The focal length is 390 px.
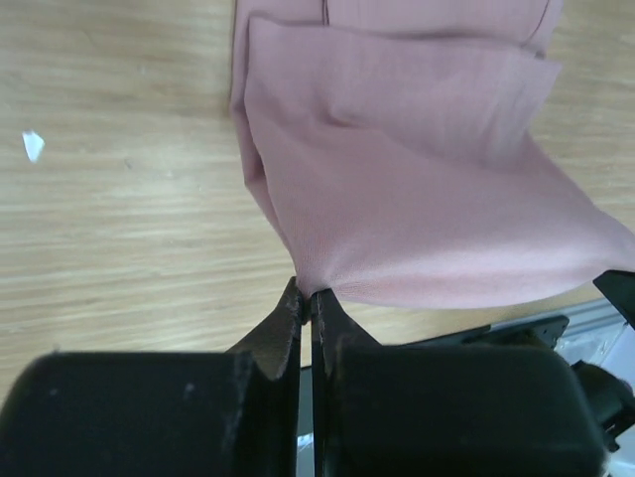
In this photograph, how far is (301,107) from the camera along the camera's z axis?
25.0 centimetres

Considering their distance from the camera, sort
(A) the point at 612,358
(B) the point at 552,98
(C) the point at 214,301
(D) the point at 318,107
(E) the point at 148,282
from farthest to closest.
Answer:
(A) the point at 612,358, (B) the point at 552,98, (C) the point at 214,301, (E) the point at 148,282, (D) the point at 318,107

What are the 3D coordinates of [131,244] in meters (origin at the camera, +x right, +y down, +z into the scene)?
(-0.125, 0.003, 0.258)

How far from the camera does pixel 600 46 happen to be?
1.103 feet

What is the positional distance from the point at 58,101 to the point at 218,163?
0.092 metres

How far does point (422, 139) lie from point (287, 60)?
0.115 m

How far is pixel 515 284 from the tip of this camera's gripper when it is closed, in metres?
0.137

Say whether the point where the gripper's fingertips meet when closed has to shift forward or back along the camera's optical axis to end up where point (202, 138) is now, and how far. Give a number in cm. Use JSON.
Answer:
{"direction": "forward", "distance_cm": 9.4}

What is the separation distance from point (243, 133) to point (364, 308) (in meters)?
0.214

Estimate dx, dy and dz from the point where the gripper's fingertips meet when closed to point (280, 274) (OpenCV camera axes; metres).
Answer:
(-0.028, 0.010, 0.171)

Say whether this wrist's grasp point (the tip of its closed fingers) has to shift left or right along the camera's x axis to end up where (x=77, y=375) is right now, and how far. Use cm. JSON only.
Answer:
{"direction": "left", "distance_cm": 1.7}

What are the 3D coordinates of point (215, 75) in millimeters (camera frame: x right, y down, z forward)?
(-60, -97, 228)

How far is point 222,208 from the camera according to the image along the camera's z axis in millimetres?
271

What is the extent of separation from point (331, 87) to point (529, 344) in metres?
0.439

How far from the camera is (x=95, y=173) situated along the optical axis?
228mm

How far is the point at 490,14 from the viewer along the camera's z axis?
27.7cm

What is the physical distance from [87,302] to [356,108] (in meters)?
0.227

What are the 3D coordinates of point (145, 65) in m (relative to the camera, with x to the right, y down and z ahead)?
(-0.095, -0.096, 0.211)

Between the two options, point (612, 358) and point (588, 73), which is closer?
point (588, 73)

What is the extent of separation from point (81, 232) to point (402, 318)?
1.010 feet

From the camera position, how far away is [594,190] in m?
0.441

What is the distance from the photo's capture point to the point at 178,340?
12.30 inches

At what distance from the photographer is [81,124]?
0.700 ft

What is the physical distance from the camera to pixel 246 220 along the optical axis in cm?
28.4

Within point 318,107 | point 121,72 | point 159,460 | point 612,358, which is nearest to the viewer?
point 159,460

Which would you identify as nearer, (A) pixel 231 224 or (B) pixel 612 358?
(A) pixel 231 224

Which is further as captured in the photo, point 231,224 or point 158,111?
point 231,224
